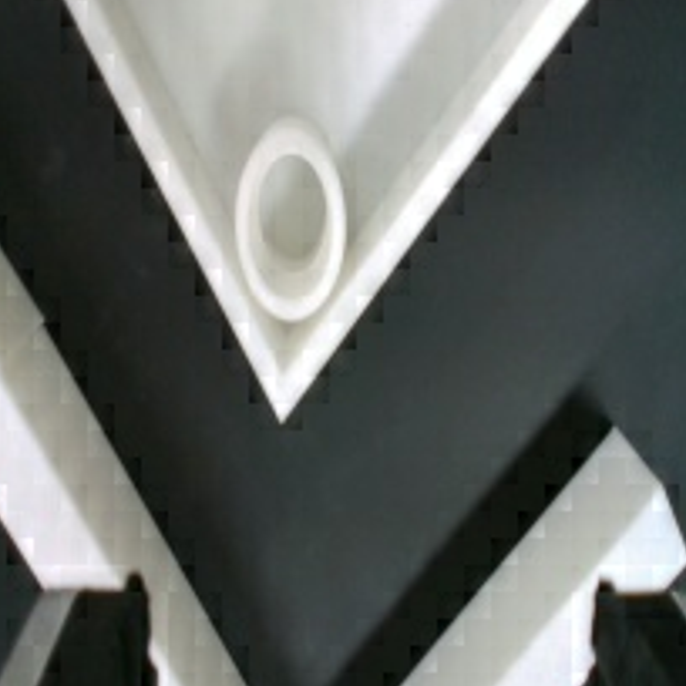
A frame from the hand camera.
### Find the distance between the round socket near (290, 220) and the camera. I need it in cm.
Roughly 17.7 cm.

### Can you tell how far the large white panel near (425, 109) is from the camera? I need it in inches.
Roughly 7.0 in.

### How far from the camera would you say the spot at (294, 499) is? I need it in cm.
Roughly 19.9 cm.

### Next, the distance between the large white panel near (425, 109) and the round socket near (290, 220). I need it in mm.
Roughly 49 mm.

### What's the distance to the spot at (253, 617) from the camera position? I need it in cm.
Roughly 20.6 cm.

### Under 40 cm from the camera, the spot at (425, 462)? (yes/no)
Yes.

